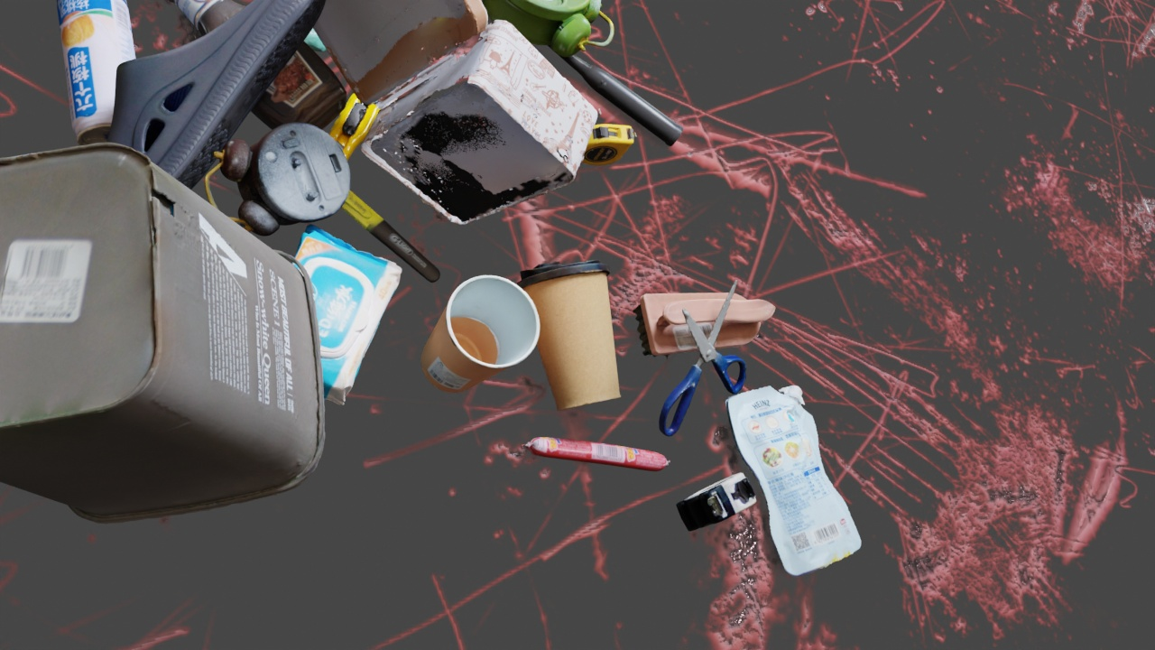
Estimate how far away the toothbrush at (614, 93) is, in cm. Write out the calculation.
Edges: (565, 56), (677, 140)
Actual size across the view: about 15.7 cm
Size in pixels = sqrt((677 - 565)^2 + (140 - 56)^2) = 140 px
Focal length: about 830 px
Distance = focal length * actual size / size in pixels = 830 * 15.7 / 140 = 93.1 cm
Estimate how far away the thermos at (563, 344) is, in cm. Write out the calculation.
Edges: (557, 262), (588, 404)
Actual size across the view: about 13.7 cm
Size in pixels = sqrt((588 - 557)^2 + (404 - 262)^2) = 145 px
Distance = focal length * actual size / size in pixels = 830 * 13.7 / 145 = 78.4 cm
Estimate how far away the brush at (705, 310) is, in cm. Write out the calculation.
Edges: (635, 311), (775, 309)
Actual size across the view: about 14.5 cm
Size in pixels = sqrt((775 - 635)^2 + (311 - 309)^2) = 140 px
Distance = focal length * actual size / size in pixels = 830 * 14.5 / 140 = 86.0 cm
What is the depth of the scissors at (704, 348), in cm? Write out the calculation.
Edges: (737, 282), (664, 435)
Actual size across the view: about 16.8 cm
Size in pixels = sqrt((737 - 664)^2 + (435 - 282)^2) = 170 px
Distance = focal length * actual size / size in pixels = 830 * 16.8 / 170 = 82.0 cm
